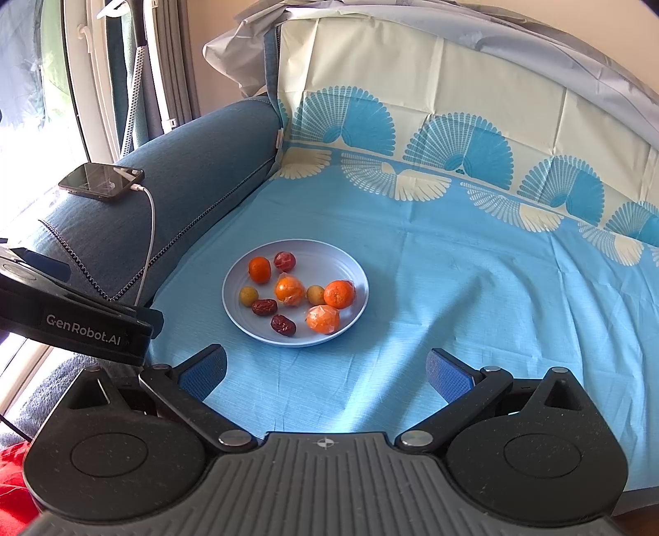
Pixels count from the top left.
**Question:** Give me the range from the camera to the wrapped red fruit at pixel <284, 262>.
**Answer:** about 438 millimetres

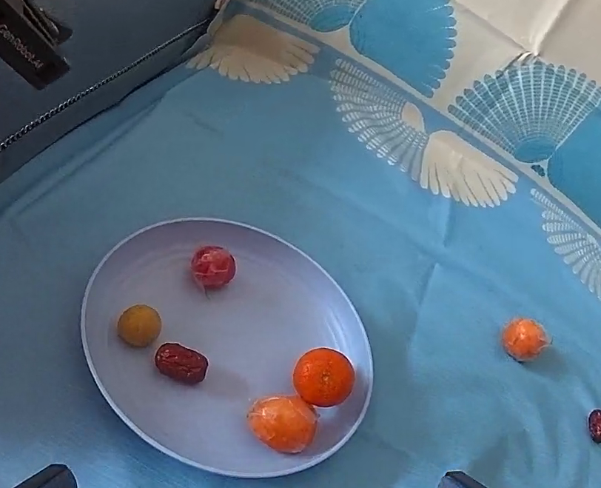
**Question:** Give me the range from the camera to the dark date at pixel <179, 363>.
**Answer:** about 317 millimetres

